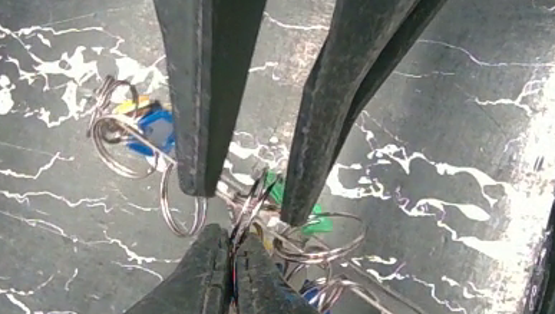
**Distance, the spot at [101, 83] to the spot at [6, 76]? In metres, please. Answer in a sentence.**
Measured point to point, the spot at [101, 83] and the spot at [6, 76] are 0.064 meters apart.

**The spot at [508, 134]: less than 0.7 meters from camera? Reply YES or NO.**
YES

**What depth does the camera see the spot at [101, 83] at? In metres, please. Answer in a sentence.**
From the lens, the spot at [101, 83] is about 0.364 meters away.

